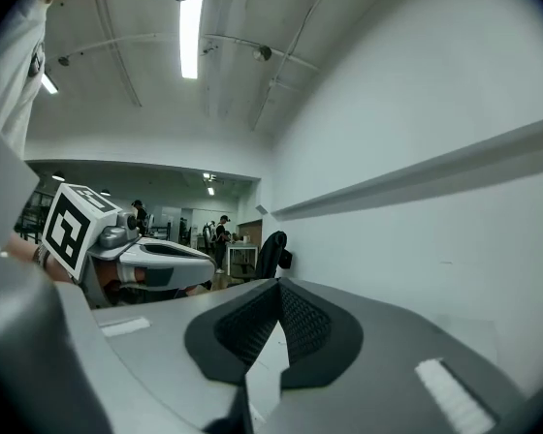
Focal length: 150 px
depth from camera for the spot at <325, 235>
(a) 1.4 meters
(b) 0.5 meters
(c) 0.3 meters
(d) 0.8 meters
a
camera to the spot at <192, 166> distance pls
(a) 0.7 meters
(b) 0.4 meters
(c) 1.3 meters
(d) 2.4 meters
d
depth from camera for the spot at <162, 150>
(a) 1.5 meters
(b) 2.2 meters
b
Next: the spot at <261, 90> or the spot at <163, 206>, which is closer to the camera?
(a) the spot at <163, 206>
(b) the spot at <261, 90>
b
